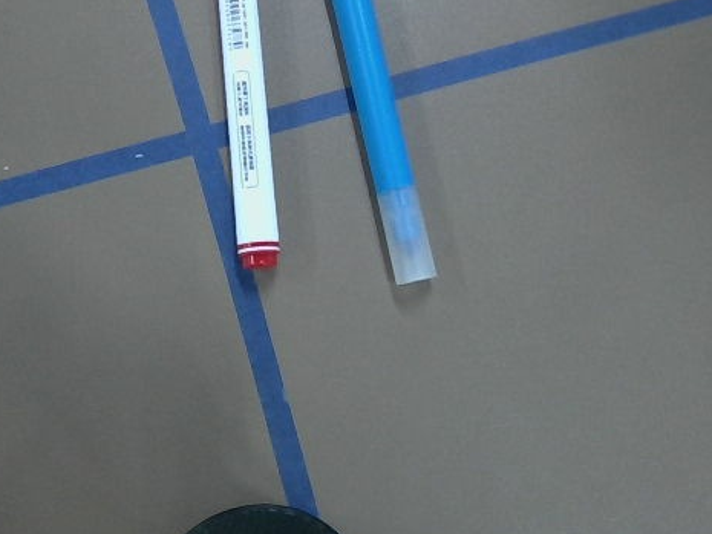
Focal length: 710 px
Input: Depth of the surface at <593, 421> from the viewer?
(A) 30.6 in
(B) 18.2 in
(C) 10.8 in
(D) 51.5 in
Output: C
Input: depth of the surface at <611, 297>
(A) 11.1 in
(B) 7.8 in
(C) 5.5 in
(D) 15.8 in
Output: A
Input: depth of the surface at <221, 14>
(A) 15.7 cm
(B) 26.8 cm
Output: B
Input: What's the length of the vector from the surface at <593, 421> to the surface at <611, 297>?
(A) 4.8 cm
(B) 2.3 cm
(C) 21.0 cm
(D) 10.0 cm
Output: A
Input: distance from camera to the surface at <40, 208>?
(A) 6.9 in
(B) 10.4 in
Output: B
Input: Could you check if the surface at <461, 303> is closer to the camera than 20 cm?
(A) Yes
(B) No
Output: B
